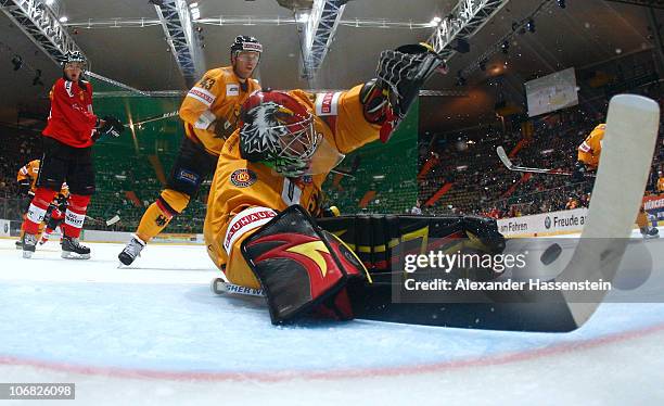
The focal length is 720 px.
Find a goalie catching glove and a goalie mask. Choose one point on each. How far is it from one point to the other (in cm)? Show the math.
Goalie catching glove: pixel (398, 84), depth ≈ 210.3 cm
Goalie mask: pixel (283, 136), depth ≈ 209.0 cm
Gap in the image plane ≈ 36.7 cm
Depth gap = 210.3 − 209.0 = 1.3 cm
Total distance = √(gap in the image plane² + depth gap²) = √(36.7² + 1.3²) = 36.7 cm
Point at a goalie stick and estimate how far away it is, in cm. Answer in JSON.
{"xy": [584, 257], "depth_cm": 150.3}
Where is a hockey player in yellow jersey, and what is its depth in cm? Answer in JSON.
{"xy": [293, 184], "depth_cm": 220.3}
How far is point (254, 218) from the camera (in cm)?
192.1
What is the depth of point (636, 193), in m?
1.38
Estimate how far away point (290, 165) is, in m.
2.13
